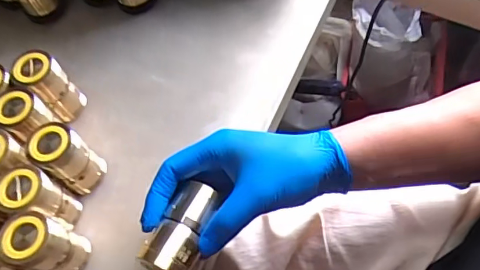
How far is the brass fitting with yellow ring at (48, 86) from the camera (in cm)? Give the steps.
Edges: (18, 57), (83, 108)
Actual size ≈ 8.0 cm
Size in pixels = √((83 − 18)² + (108 − 57)²) = 83 px
Focal length ≈ 460 px
Distance from the camera = focal length × actual size / size in pixels = 460 × 8.0 / 83 = 44.3 cm
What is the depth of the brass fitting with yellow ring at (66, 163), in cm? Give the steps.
Edges: (33, 132), (100, 181)
Actual size ≈ 7.4 cm
Size in pixels = √((100 − 33)² + (181 − 132)²) = 83 px
Distance from the camera = focal length × actual size / size in pixels = 460 × 7.4 / 83 = 41.0 cm
